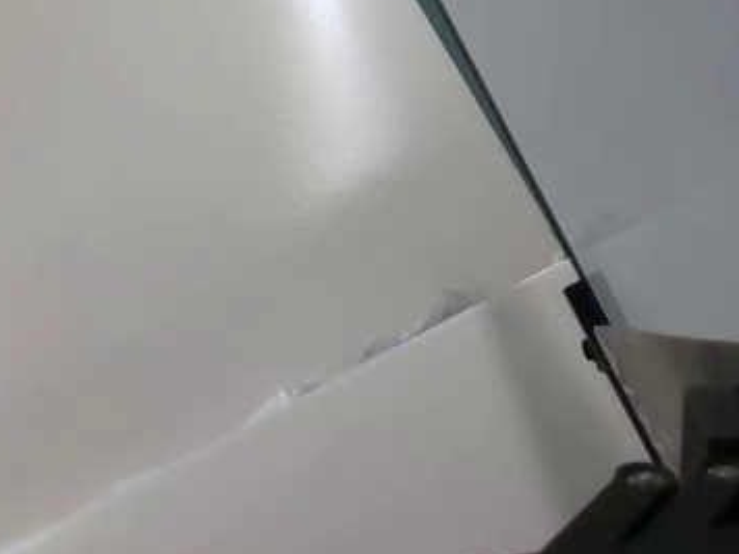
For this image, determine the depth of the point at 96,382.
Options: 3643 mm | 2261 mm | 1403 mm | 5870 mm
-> 1403 mm
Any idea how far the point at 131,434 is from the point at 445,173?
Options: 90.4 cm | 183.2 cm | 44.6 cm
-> 44.6 cm
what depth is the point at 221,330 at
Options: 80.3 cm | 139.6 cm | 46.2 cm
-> 139.6 cm
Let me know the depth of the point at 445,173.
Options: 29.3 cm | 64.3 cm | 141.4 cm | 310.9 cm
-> 141.4 cm
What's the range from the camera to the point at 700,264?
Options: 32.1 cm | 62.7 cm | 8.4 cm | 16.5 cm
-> 62.7 cm
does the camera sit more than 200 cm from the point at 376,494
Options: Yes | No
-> No
